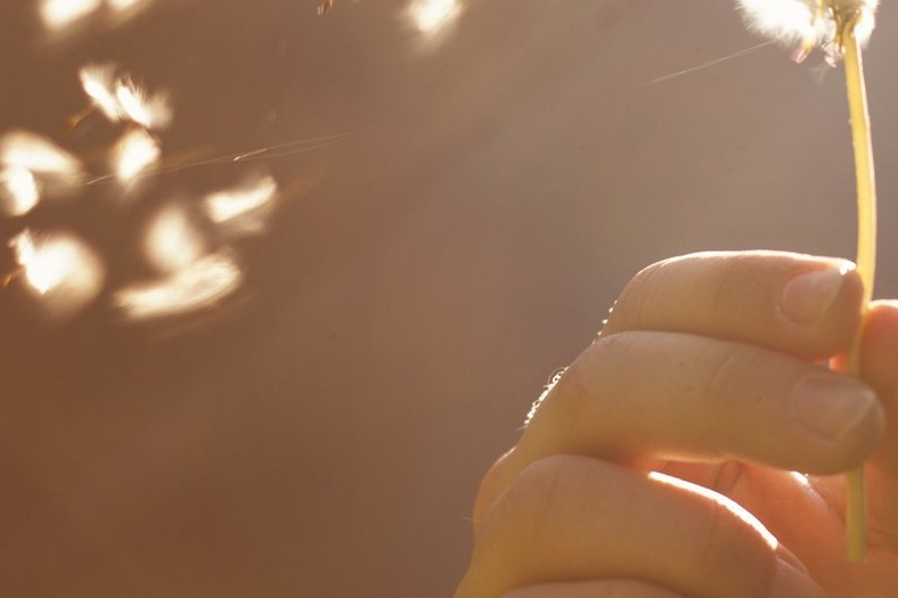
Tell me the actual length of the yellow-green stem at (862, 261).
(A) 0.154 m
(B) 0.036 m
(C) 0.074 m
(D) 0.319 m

C

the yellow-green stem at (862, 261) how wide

0.003 m

